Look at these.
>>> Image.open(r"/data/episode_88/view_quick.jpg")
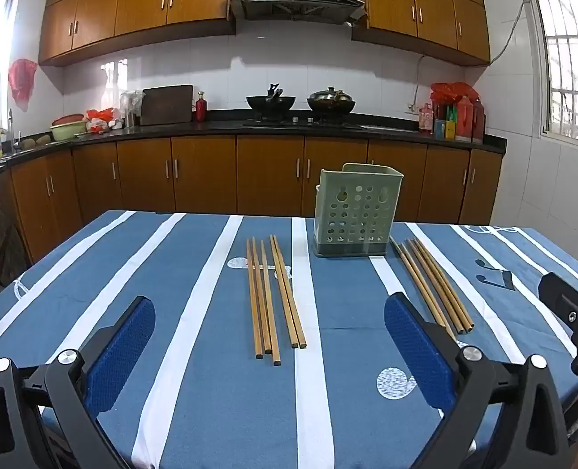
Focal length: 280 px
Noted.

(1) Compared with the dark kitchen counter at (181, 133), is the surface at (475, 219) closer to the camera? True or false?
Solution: false
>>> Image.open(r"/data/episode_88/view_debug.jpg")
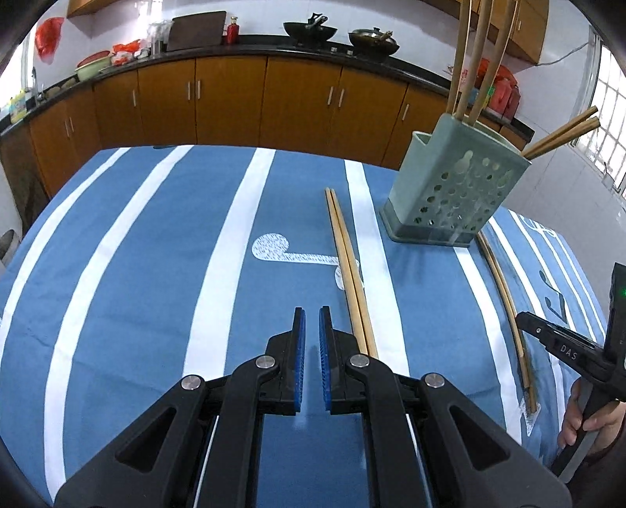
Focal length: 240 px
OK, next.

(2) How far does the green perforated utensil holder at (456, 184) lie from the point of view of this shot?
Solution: 19.1 cm
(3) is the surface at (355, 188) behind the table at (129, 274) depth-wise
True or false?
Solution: true
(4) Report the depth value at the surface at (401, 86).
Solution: 102.1 cm
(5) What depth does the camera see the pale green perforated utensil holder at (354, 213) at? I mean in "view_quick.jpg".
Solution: 43.0 cm
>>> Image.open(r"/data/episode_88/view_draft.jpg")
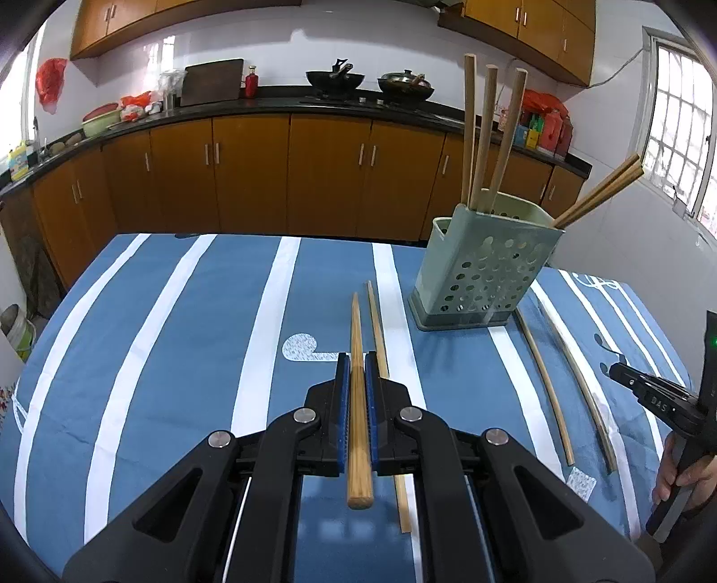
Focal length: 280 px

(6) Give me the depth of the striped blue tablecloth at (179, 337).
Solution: 23.5 cm
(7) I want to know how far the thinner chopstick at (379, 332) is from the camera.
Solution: 27.8 cm
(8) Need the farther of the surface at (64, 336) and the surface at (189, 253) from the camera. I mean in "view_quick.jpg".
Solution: the surface at (189, 253)
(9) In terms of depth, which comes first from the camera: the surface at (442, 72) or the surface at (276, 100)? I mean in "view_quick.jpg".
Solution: the surface at (276, 100)
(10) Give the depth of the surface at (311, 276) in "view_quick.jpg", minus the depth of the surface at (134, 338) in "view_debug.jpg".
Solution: 27.0 cm
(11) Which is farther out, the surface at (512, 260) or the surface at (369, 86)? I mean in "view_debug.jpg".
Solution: the surface at (369, 86)
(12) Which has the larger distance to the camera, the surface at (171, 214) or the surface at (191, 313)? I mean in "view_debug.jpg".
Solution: the surface at (171, 214)
